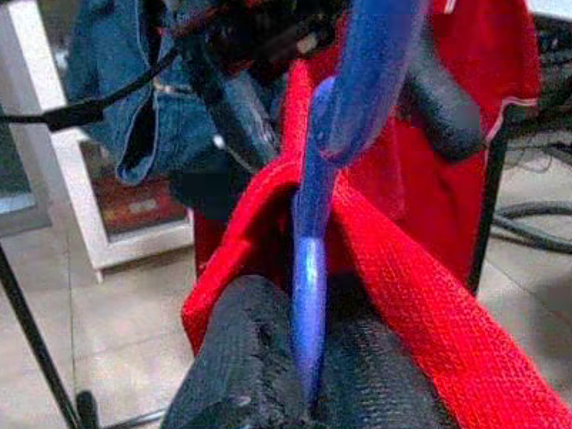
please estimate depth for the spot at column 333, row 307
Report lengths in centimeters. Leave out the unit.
7.7
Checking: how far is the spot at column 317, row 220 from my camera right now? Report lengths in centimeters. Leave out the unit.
7.9
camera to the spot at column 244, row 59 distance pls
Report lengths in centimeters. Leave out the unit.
19.3
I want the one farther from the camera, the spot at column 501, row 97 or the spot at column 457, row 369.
spot at column 501, row 97
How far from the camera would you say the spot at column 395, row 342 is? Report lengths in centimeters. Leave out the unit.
7.1
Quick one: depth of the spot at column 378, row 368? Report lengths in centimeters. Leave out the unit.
6.5
